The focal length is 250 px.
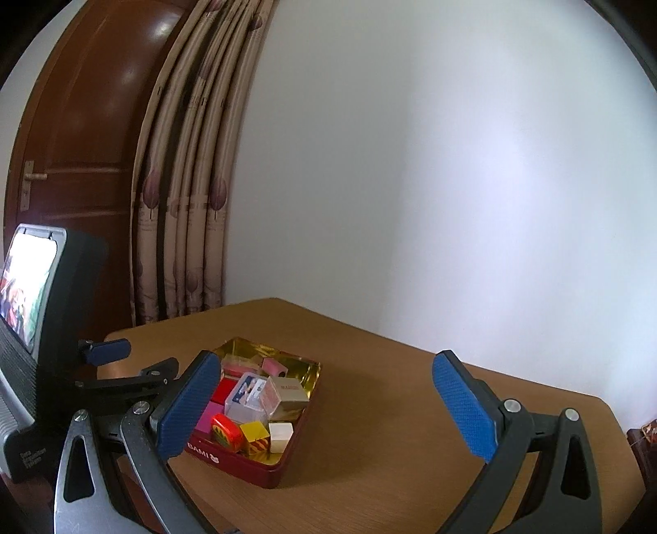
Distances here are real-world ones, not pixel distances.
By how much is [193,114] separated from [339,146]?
58.9cm

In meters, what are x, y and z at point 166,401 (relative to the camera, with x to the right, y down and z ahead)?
(-0.055, 0.042, 0.066)

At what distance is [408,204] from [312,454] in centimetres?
59.8

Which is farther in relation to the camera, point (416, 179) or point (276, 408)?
point (416, 179)

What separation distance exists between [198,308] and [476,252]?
100.1 centimetres

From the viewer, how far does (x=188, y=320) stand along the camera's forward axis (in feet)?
1.869

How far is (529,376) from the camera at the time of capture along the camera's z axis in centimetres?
51.8

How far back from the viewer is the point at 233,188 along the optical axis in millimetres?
919

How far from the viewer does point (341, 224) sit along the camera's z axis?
2.387ft

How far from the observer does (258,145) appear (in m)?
0.837

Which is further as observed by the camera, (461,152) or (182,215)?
(182,215)

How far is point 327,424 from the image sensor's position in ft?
1.094

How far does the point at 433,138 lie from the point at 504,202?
250 millimetres

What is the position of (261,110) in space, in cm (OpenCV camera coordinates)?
(-26.0, -66.3, 81.3)

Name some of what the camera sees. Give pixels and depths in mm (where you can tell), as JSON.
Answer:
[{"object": "tin", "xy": [246, 464], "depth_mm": 196}, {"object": "lit screen", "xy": [29, 279]}]

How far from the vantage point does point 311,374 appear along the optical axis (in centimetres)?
42.6

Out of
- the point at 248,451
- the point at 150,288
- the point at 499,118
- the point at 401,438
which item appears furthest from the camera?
the point at 150,288

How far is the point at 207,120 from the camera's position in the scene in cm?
76.2
